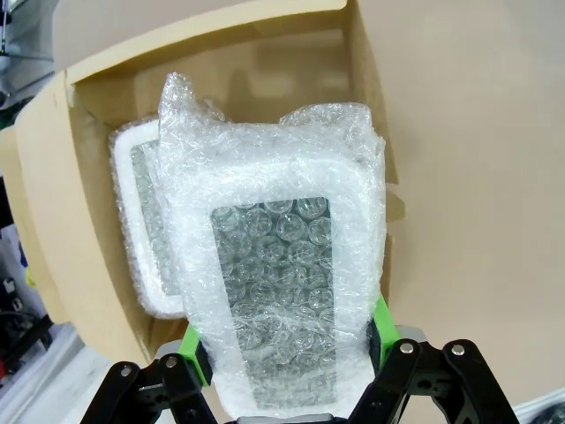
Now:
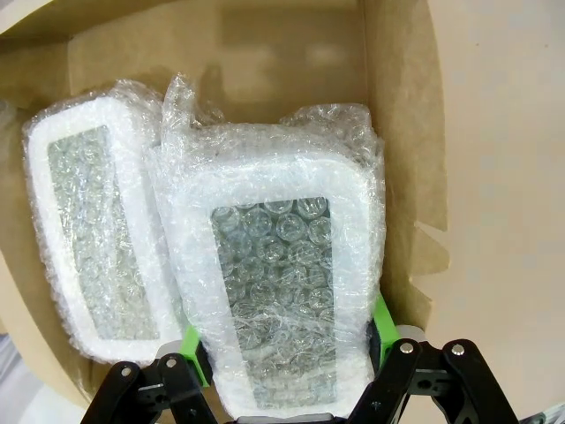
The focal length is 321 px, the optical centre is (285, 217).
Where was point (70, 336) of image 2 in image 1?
[139, 295]
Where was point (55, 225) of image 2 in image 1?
[136, 204]
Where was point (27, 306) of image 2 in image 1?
[107, 267]
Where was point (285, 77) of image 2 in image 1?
[298, 98]
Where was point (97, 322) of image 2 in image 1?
[164, 279]
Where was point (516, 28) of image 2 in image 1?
[470, 40]
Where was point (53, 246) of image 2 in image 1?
[131, 220]
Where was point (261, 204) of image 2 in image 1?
moved
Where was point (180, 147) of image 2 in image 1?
moved
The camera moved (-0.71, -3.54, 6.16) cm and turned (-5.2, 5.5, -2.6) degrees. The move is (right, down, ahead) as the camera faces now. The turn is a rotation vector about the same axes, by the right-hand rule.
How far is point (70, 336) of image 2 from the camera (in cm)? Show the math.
Same point in image 1: (139, 295)
Lens distortion: too large to triangulate
Estimated depth ≈ 14.7 cm
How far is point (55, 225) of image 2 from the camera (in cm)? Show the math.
Same point in image 1: (136, 204)
Lens distortion: too large to triangulate
Estimated depth ≈ 12.7 cm
